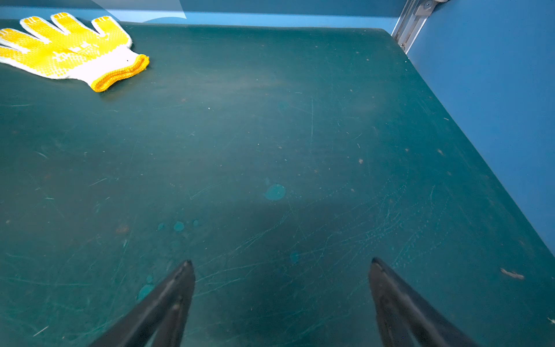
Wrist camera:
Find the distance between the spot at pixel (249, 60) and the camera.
I'd estimate 31 centimetres.
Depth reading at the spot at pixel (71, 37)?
28 centimetres or so.
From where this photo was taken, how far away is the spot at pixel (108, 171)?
Looks like 19 centimetres.
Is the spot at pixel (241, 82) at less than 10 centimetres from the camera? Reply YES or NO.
NO
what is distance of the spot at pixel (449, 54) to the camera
32 centimetres, roughly.
